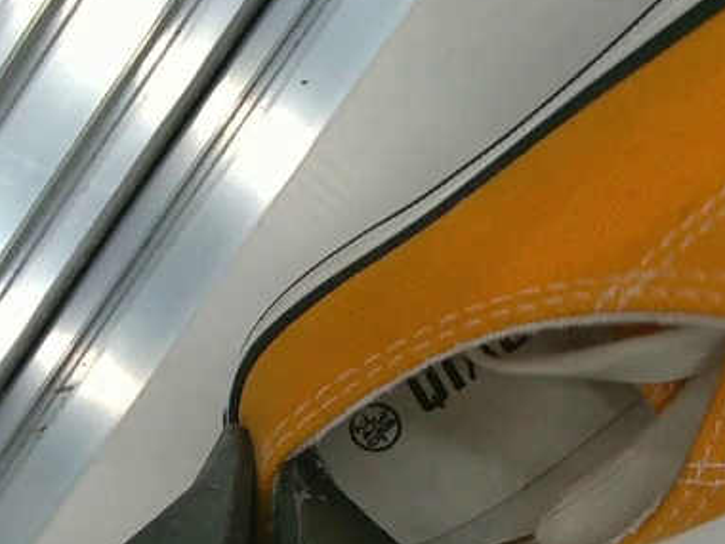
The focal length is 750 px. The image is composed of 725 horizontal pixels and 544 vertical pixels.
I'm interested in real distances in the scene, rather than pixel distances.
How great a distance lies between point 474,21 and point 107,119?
119mm

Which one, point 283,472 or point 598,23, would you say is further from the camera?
point 598,23

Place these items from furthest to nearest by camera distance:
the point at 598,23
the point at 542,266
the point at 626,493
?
1. the point at 598,23
2. the point at 626,493
3. the point at 542,266

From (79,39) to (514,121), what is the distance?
139 mm

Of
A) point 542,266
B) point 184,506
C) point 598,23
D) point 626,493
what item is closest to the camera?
point 184,506

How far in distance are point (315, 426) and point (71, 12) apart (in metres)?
0.170

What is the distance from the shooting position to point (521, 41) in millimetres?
250

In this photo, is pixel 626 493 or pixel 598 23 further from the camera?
pixel 598 23

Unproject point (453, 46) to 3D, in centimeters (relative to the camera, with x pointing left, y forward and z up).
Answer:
(-2.8, 24.7, 7.0)

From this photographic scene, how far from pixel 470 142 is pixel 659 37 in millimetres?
125

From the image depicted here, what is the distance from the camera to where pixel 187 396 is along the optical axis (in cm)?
24.0

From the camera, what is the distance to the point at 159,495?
240mm

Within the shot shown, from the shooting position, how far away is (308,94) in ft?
0.796

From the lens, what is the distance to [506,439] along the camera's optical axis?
0.172 m

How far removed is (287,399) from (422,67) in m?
0.151

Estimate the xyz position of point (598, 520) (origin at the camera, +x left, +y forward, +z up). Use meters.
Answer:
(-0.049, 0.156, -0.052)

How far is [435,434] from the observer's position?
0.170 metres

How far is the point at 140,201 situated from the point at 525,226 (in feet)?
0.497

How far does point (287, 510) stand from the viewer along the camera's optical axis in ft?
0.316

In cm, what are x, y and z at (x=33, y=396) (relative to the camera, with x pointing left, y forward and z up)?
(10.9, 23.6, -4.1)

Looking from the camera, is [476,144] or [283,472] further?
[476,144]

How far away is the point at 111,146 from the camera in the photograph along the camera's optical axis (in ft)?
0.761

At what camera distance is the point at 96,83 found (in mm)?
229
